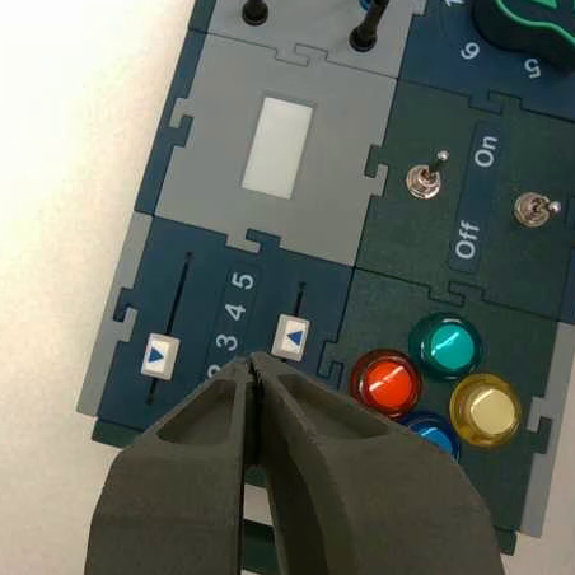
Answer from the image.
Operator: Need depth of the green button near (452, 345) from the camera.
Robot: about 24.8 centimetres
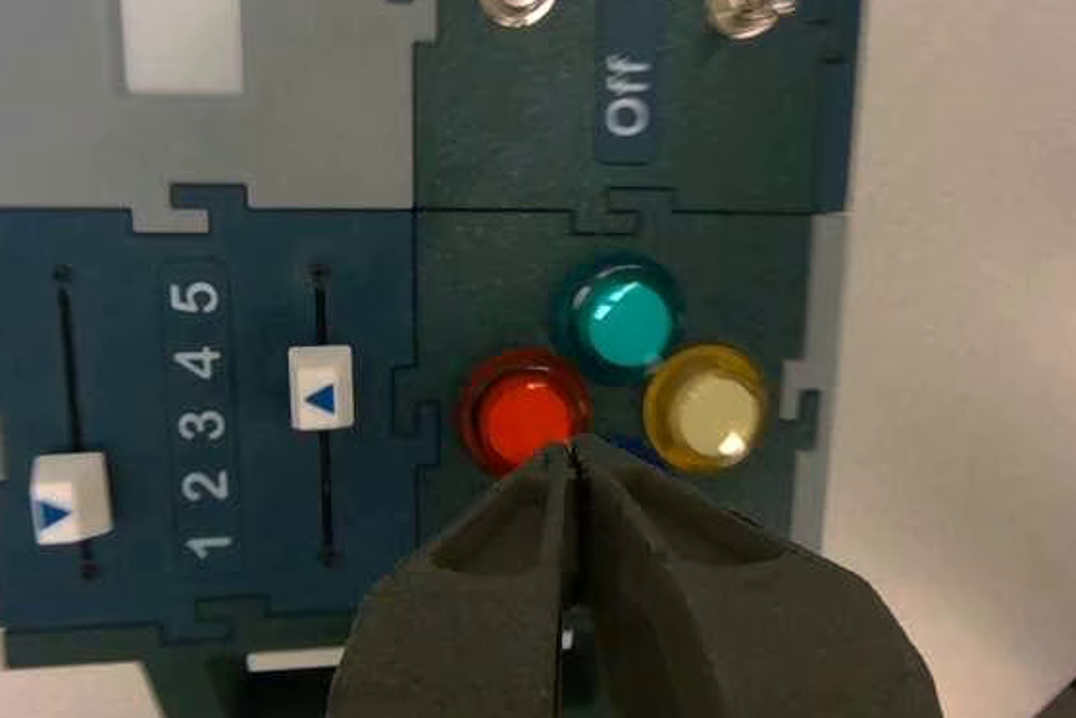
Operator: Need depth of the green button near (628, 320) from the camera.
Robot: about 19.6 centimetres
